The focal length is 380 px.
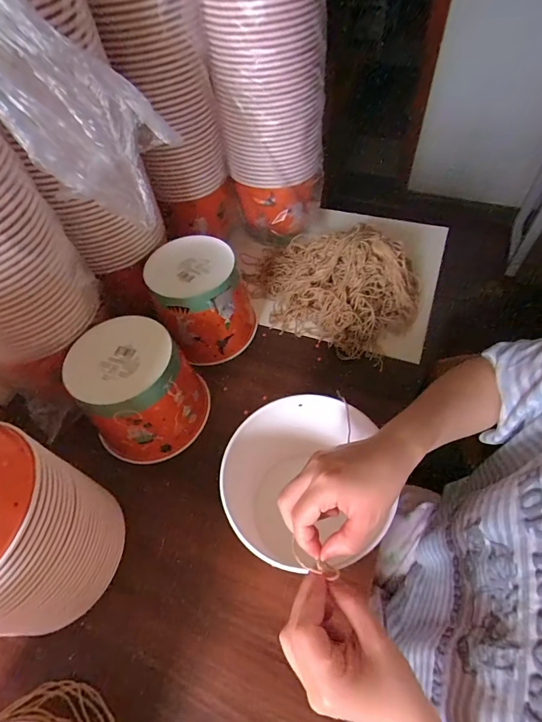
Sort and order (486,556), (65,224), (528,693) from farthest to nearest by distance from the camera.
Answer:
(65,224) → (486,556) → (528,693)

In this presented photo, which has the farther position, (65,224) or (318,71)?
(318,71)

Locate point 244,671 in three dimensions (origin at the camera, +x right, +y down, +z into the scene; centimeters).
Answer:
(-2.7, 31.3, 38.3)

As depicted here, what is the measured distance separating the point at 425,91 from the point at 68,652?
90.8cm

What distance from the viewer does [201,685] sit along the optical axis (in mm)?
379

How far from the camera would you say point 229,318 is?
565 millimetres

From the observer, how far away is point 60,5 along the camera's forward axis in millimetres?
348

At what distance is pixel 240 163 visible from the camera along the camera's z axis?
2.105 ft

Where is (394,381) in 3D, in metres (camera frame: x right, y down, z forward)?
(0.189, 0.032, 0.580)

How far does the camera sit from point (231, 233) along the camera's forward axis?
0.727m

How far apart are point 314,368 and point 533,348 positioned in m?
0.295

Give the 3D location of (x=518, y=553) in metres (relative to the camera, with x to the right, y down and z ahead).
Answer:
(0.189, 0.147, 0.290)

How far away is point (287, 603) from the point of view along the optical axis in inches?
16.14

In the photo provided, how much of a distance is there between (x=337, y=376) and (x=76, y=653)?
0.461 metres

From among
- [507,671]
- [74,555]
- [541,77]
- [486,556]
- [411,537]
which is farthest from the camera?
[541,77]

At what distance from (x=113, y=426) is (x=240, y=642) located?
275mm

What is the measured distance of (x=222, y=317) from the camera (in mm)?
552

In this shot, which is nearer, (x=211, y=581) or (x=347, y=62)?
(x=211, y=581)

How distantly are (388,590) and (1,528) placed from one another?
49.1 centimetres

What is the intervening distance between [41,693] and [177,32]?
0.759m

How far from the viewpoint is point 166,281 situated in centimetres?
52.7

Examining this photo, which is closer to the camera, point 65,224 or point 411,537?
point 65,224

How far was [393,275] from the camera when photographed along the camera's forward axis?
61.4cm
